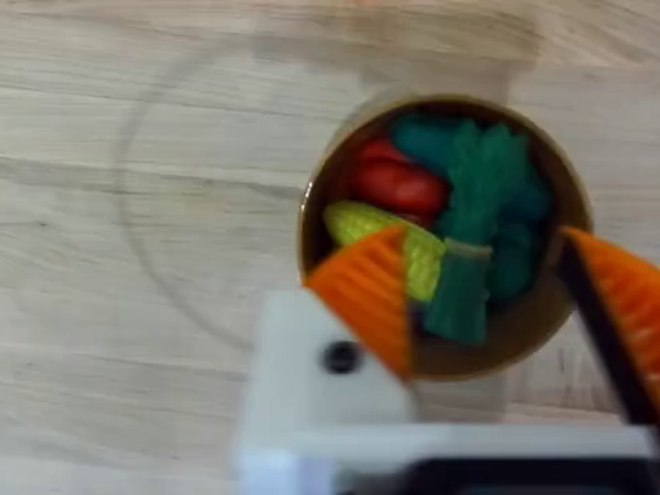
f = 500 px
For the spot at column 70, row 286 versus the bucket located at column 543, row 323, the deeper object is the spot at column 70, row 286.
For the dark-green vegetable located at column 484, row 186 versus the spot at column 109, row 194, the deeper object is the spot at column 109, row 194.
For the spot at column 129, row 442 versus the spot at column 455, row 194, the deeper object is the spot at column 129, row 442.
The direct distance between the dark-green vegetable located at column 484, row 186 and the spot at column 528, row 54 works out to 12.8 cm.
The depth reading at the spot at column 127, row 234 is 35.8 cm.
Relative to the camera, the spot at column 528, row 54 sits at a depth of 31.9 cm.
